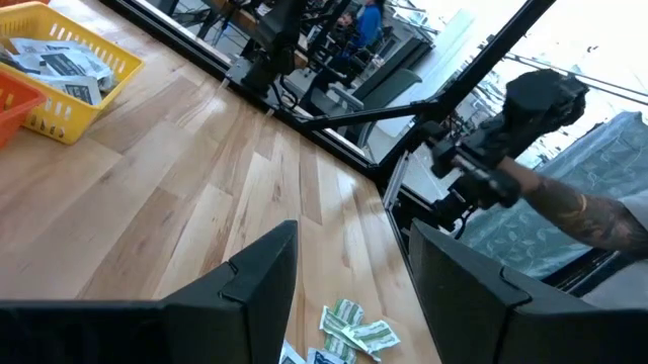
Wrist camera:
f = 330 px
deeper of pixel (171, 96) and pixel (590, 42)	pixel (590, 42)
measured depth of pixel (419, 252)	9.6 centimetres
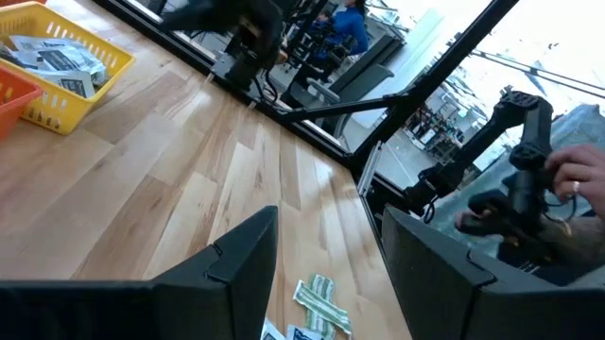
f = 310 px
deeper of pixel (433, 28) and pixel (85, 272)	pixel (433, 28)
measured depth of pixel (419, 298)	7.9 centimetres
